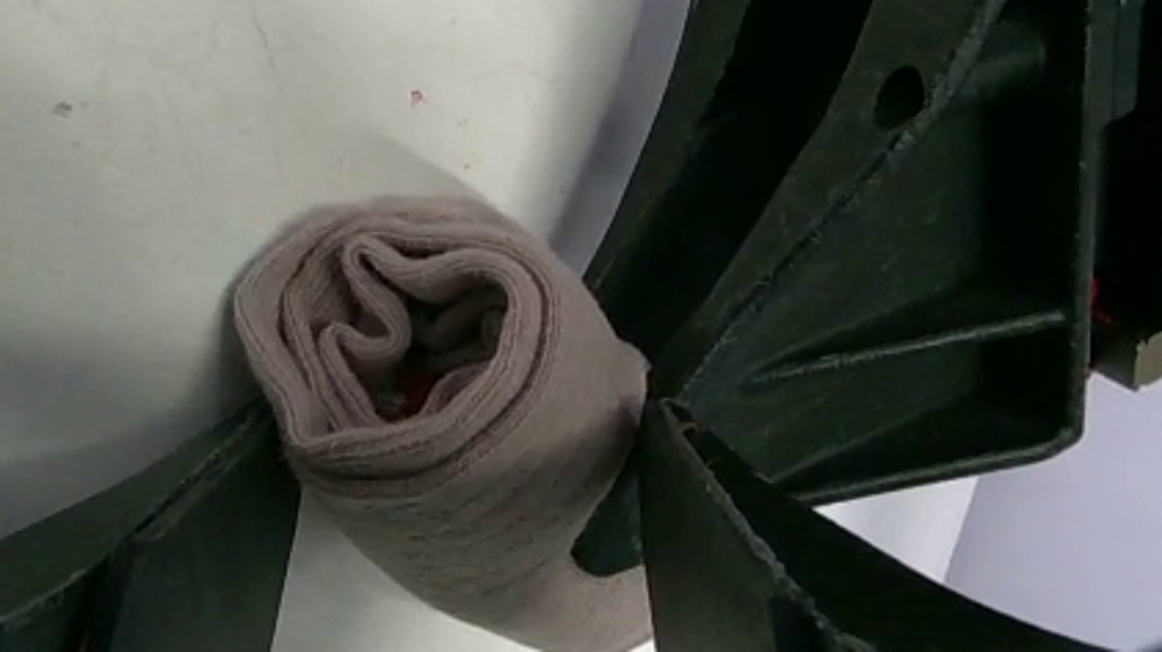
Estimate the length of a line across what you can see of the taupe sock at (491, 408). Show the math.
True size ~ 4.4 cm
Edges: (356, 544), (596, 303)
Apparent size = sqrt((596 - 356)**2 + (544 - 303)**2) = 340 px
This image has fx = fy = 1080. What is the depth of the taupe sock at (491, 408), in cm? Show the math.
Depth = focal length * true size / apparent size = 1080 * 4.4 / 340 = 14.0 cm
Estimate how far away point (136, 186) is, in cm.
12.4
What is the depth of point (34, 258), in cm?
11.6
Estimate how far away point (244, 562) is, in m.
0.122
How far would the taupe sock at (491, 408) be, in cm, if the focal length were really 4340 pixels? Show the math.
Depth = focal length * true size / apparent size = 4340 * 4.4 / 340 = 56.2 cm
